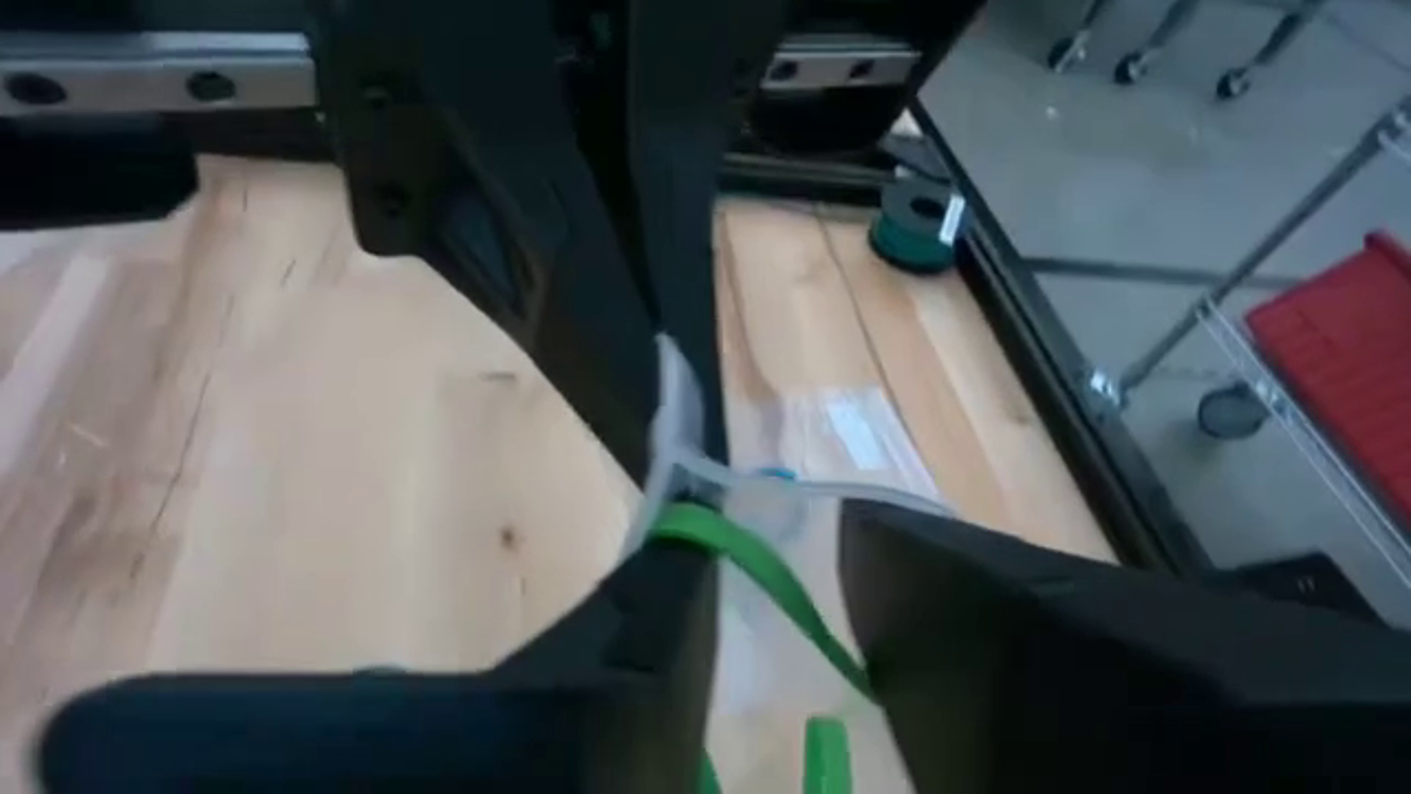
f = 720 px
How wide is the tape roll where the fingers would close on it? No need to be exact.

54 mm

